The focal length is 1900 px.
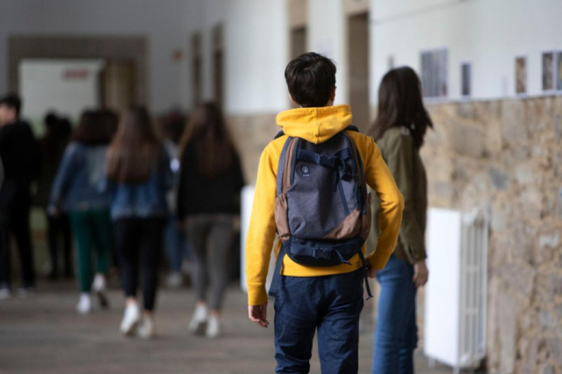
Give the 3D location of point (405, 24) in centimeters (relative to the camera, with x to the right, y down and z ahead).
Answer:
(77, -100, 1171)

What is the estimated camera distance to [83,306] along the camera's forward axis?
14499 millimetres

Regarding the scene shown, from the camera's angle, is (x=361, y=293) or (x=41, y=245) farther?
(x=41, y=245)

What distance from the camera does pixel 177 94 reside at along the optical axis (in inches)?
1022

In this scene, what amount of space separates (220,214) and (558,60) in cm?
428

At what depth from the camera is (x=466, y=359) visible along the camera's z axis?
9854 mm

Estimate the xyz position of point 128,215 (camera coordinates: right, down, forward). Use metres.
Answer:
(-0.98, 0.18, 12.23)

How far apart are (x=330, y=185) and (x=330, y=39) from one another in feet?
27.4

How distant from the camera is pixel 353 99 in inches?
543

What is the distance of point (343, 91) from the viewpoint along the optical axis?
549 inches

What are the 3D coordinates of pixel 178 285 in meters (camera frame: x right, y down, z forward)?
(-0.94, 0.90, 17.46)

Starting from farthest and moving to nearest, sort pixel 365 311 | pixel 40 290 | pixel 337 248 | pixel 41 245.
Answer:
1. pixel 41 245
2. pixel 40 290
3. pixel 365 311
4. pixel 337 248

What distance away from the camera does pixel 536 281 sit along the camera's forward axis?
8878mm

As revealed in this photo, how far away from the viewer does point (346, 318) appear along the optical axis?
19.8 feet

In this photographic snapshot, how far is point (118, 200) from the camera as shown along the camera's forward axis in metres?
12.3

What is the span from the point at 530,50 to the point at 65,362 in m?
3.63

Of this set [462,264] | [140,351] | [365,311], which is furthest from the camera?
[365,311]

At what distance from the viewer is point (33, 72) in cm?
3226

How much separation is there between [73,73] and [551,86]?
24775 millimetres

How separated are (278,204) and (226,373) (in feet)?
15.0

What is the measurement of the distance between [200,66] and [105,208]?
32.3ft

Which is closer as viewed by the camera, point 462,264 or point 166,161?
point 462,264
